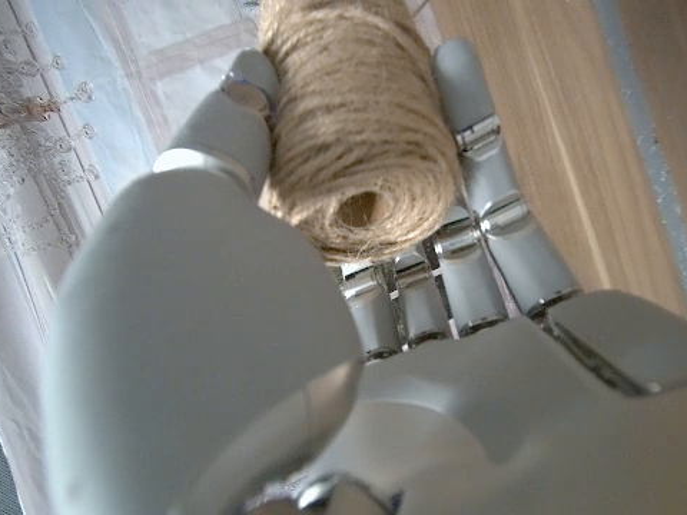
| further back: the twine spool or point (661, 213) | point (661, 213) |
| lens-to-point (676, 76) distance | 9.8 inches |
